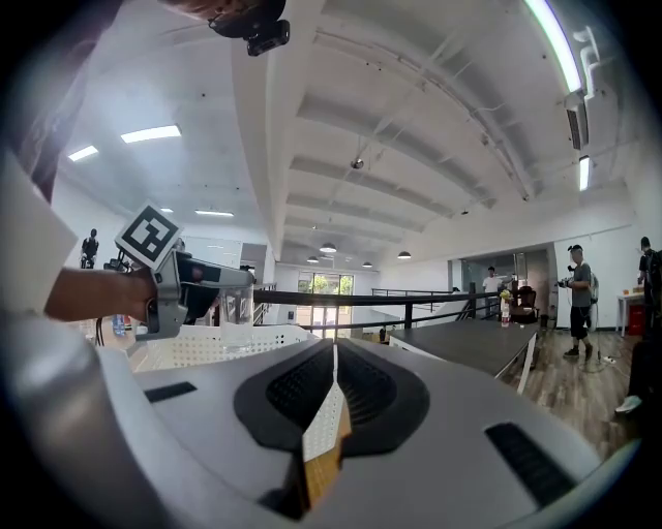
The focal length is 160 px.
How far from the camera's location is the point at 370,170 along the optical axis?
341.8cm

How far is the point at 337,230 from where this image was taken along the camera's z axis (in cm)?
642.7

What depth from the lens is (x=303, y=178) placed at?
12.310 ft

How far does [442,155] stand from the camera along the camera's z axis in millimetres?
2435

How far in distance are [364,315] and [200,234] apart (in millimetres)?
8562

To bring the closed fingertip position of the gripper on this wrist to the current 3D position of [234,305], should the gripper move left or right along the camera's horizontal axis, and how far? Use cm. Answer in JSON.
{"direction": "left", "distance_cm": 16.2}

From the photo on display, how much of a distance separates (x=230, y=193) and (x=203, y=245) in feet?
6.939

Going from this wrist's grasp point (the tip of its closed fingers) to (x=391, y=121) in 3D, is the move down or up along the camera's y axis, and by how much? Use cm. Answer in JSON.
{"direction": "up", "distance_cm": 229.7}

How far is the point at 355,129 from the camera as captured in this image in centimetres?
210.2

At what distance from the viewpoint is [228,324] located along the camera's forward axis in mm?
226

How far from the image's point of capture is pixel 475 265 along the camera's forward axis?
473.6cm

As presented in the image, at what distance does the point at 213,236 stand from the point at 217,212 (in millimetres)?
1365

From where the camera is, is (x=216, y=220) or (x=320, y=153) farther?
(x=216, y=220)

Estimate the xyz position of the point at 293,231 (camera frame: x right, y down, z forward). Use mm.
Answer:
(-1851, -1326, 6668)

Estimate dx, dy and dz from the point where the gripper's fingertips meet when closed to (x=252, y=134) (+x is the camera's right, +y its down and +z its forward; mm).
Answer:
(-627, -1034, 813)

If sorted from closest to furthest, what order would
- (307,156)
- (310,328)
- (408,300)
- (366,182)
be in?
(310,328) → (408,300) → (307,156) → (366,182)

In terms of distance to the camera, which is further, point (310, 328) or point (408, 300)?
point (408, 300)

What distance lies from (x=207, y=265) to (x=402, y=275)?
308.87 inches

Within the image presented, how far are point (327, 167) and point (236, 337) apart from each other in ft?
12.966

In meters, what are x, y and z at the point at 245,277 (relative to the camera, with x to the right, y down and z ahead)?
(-0.142, 0.024, 0.227)

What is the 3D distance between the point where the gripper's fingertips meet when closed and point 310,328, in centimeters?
110.6

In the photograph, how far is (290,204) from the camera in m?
4.617

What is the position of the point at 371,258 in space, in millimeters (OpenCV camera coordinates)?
(1870, -163, 7855)

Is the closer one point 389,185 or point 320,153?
point 320,153

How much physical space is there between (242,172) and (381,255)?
23.673ft

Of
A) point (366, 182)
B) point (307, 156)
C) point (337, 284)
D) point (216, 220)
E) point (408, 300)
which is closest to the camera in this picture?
point (408, 300)

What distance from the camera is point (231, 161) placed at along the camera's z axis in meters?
2.938
